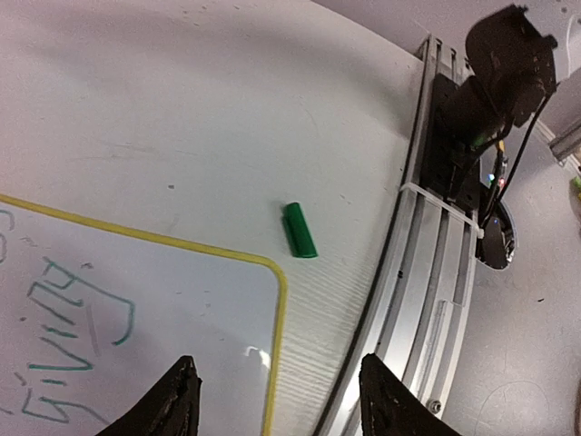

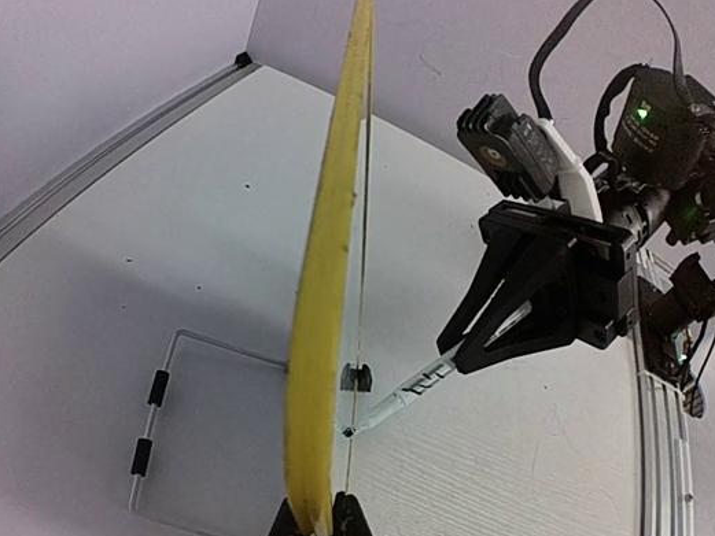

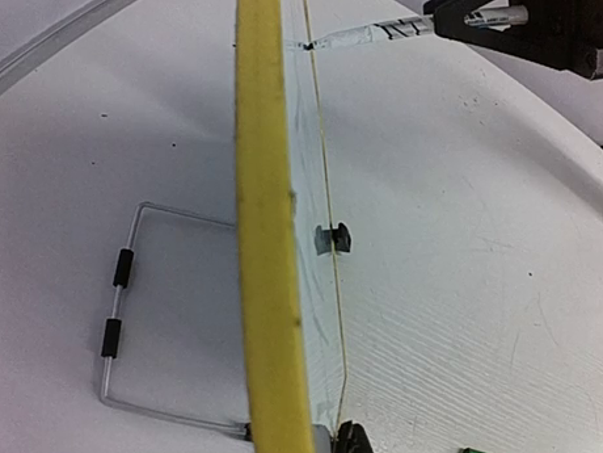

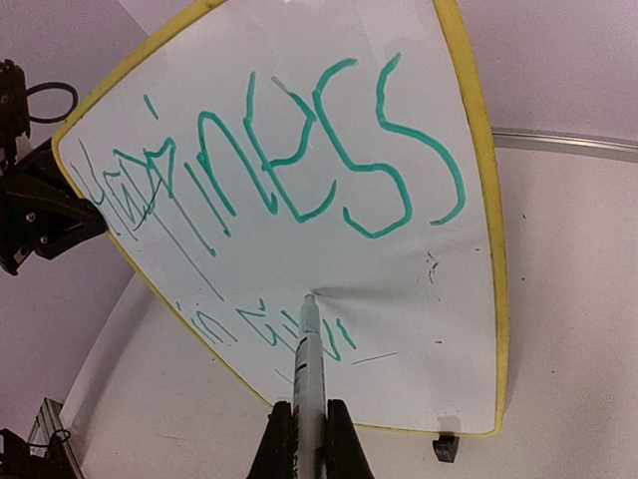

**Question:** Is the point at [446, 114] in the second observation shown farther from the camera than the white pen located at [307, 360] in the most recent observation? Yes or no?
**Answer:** Yes.

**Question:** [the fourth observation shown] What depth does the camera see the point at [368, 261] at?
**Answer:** 0.139 m.

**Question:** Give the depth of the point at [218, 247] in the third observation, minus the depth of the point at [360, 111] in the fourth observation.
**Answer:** 0.239 m.

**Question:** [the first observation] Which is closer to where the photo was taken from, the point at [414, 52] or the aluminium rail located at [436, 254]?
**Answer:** The aluminium rail located at [436, 254].

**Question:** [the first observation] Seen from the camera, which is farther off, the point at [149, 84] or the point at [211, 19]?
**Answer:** The point at [211, 19].

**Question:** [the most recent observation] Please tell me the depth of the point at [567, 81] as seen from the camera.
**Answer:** 0.288 m.

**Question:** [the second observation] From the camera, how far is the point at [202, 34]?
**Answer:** 0.607 m.

